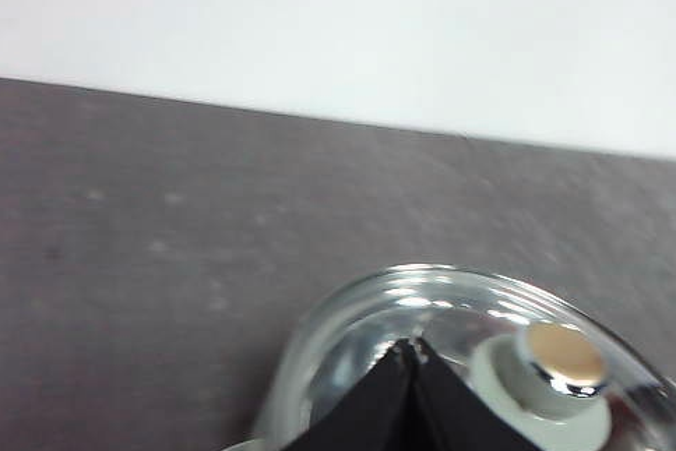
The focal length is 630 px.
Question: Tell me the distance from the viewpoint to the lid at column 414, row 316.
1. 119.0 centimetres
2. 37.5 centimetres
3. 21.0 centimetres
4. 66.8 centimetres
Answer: 2

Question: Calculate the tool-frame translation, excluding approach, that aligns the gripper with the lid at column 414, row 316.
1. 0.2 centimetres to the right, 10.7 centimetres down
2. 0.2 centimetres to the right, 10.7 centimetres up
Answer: 1

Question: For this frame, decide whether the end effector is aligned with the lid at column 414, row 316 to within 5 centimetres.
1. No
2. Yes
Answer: 1

